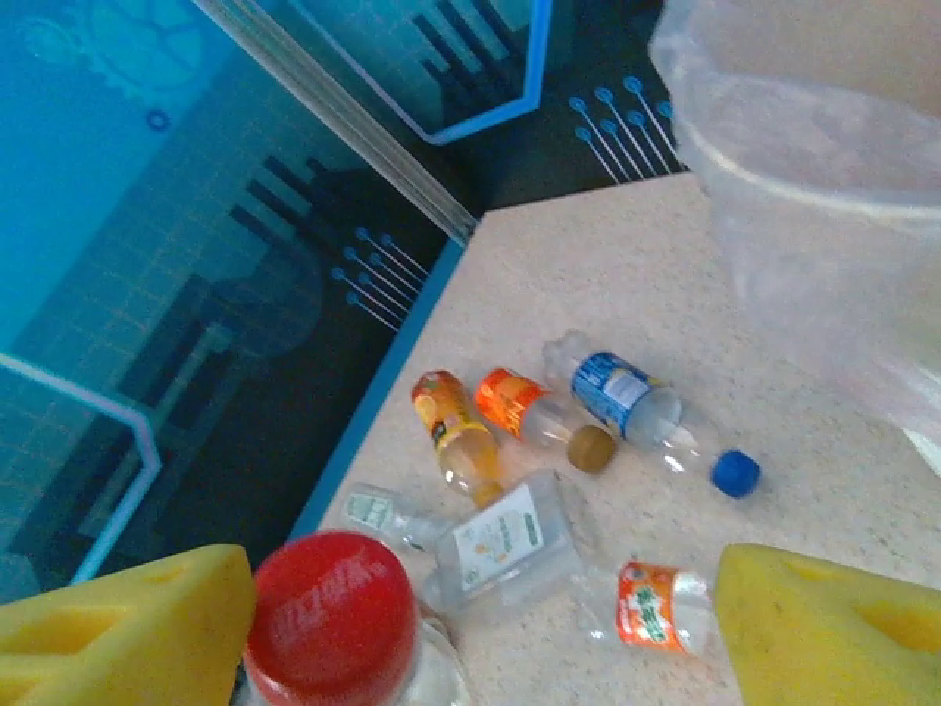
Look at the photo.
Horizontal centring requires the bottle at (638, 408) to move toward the left.
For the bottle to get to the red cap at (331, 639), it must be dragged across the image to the left.
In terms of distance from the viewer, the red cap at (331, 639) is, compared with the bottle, closer.
